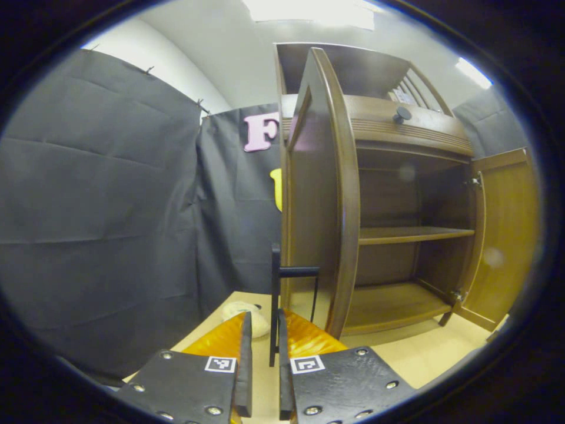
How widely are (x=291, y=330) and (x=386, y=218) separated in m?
0.73

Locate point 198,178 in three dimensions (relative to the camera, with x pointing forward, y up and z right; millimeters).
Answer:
(1228, 280, -593)

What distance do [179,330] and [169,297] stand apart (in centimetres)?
27.7

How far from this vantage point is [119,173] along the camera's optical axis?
640 millimetres

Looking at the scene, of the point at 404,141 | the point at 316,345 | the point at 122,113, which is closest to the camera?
the point at 316,345

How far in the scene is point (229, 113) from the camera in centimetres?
140.5

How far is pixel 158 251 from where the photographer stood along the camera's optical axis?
0.84 meters

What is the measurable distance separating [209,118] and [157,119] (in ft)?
2.00

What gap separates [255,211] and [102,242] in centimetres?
93.5

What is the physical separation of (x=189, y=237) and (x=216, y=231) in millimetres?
196

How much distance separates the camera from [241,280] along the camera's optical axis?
118.0 centimetres

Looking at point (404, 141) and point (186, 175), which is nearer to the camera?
point (404, 141)

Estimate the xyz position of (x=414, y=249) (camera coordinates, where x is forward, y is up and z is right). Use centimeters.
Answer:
(69.5, -18.6, 61.6)

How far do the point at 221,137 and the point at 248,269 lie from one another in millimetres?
1161

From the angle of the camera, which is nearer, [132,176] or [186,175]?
[132,176]

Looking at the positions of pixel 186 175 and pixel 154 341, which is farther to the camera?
pixel 186 175

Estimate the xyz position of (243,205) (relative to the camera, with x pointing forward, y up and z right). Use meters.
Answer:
(1.231, 0.052, -0.260)

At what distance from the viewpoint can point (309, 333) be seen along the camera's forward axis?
102 mm

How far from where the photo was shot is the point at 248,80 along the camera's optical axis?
71.49 inches

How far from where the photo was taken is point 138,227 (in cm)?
73.9

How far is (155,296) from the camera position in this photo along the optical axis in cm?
74.6

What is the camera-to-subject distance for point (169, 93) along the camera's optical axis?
3.130ft

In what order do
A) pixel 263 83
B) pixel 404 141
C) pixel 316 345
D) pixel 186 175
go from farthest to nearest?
1. pixel 263 83
2. pixel 186 175
3. pixel 404 141
4. pixel 316 345
